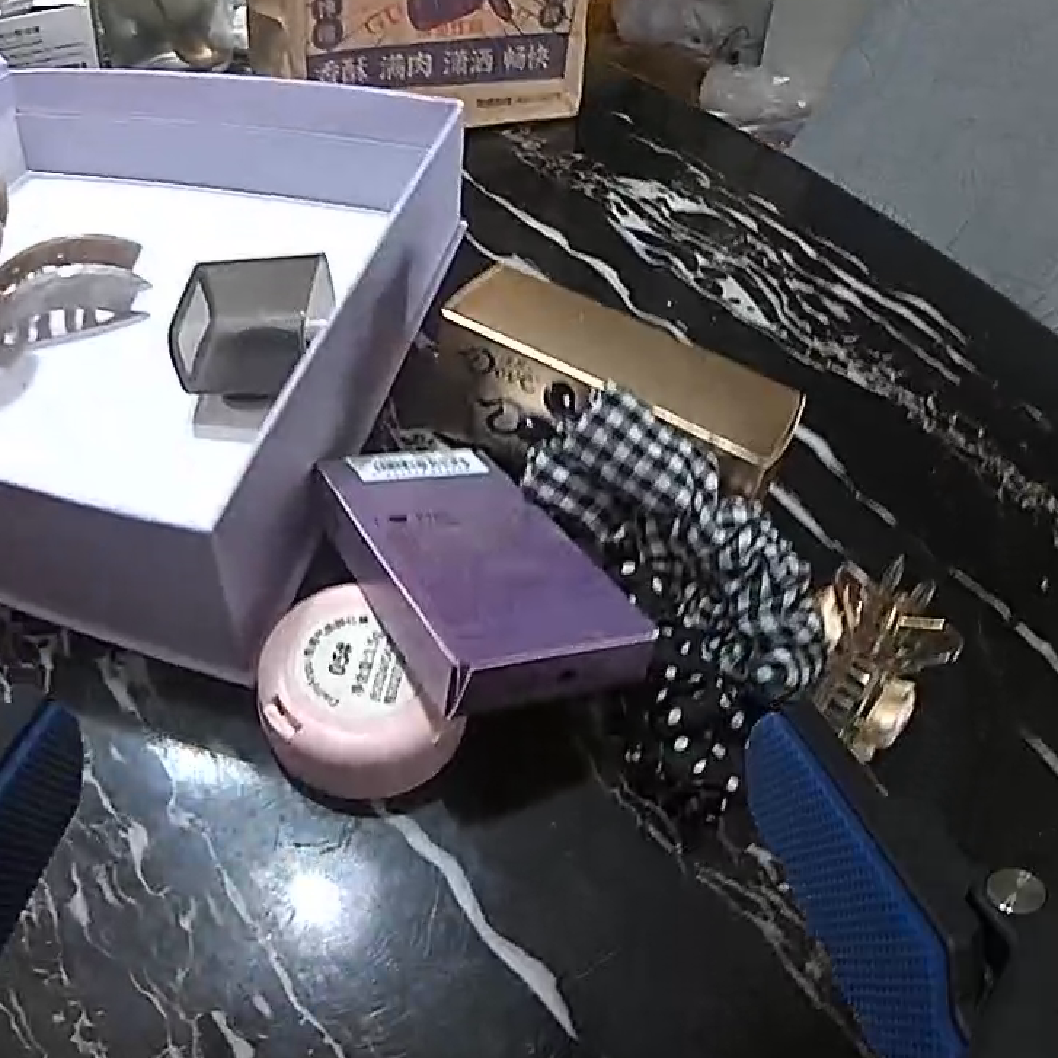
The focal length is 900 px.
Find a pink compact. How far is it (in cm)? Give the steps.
Position in the image: (361, 686)
Edges: (280, 620), (409, 792)
Size in the image = √((409 − 280)² + (792 − 620)²) = 215 px
Physical size ≈ 5.0 cm
Depth = focal length × physical size ÷ size in the image = 900 × 5.0 ÷ 215 = 20.9 cm
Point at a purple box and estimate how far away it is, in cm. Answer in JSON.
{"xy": [485, 584], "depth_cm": 19.2}
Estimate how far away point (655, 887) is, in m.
0.182
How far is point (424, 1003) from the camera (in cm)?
16.4
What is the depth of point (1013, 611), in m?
0.231
